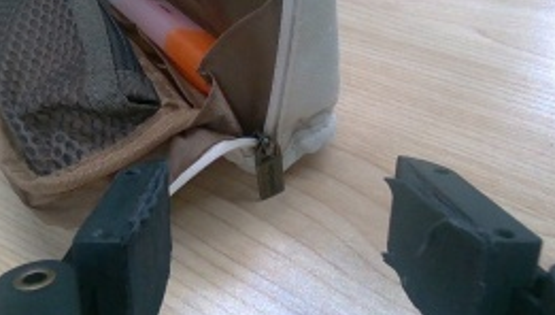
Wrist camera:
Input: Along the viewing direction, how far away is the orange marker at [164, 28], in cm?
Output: 21.0 cm.
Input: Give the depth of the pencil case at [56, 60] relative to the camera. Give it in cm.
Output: 14.0 cm.
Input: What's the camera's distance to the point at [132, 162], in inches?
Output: 5.1 in.
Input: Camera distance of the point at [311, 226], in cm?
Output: 16.1 cm.
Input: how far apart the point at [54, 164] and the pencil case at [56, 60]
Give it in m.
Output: 0.035 m.
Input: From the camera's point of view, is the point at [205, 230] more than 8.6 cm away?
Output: Yes.
